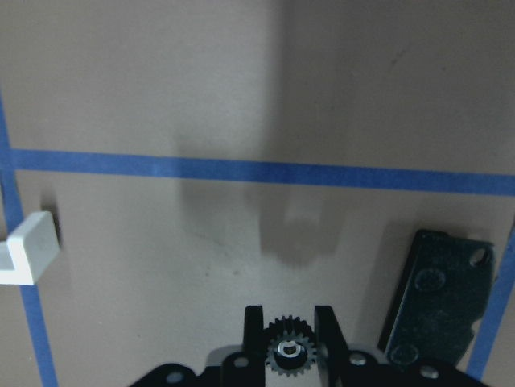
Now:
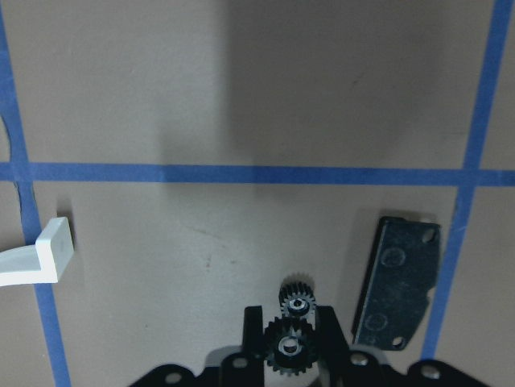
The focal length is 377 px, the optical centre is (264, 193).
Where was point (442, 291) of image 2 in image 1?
[490, 323]
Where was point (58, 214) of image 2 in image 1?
[42, 208]
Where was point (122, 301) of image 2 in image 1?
[113, 308]
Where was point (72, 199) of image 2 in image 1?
[58, 192]
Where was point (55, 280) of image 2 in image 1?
[31, 282]
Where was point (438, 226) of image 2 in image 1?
[491, 245]
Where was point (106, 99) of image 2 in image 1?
[92, 77]
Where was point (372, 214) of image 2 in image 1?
[407, 226]
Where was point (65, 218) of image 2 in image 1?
[48, 213]
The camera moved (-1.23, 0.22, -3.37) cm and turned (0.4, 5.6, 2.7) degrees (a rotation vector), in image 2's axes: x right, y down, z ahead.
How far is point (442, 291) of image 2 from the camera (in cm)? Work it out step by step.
In image 1: (490, 323)
Lens distortion: small
Corrected for the turn = (490, 323) rotated by (-0.4, -5.6, -2.7) degrees = (448, 310)
Disparity in y = 310 - 291 = 19 px
Pixels from centre = 310 - 193 = 117 px
Depth = (focal length · move down - pixels from centre · move ahead) / disparity = (377 · 0.22 - 117 · (-3.37)) / 19 = (82.94 - (-394.29)) / 19 = 477.23 / 19 = 25.1 cm
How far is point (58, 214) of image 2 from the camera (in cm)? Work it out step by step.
In image 1: (42, 208)
Lens distortion: small
Corrected for the turn = (42, 208) rotated by (-0.4, -5.6, -2.7) degrees = (-10, 224)
Disparity in x = -10 - 58 = -68 px
Pixels from centre = -10 - 264 = -274 px
Depth = (focal length · move right - pixels from centre · move ahead) / disparity = (377 · (-1.23) - (-274) · (-3.37)) / (-68) = (-463.71 - 923.38) / (-68) = -1387.09 / (-68) = 20.4 cm
